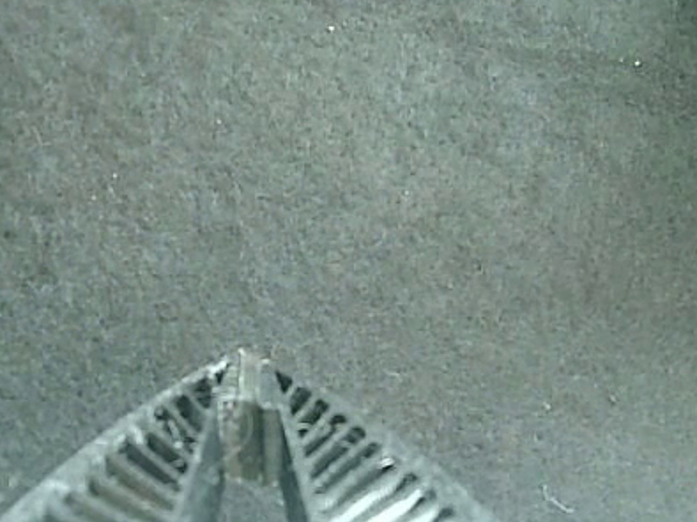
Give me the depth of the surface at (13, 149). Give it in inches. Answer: 5.9 in
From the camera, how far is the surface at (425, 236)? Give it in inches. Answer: 6.5 in
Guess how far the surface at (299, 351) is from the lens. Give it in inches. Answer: 6.1 in
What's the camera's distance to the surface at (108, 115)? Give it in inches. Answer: 6.1 in
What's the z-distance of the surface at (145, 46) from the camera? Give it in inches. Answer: 6.3 in
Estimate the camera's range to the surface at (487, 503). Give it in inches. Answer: 6.2 in
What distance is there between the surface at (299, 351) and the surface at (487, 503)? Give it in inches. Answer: 1.8 in
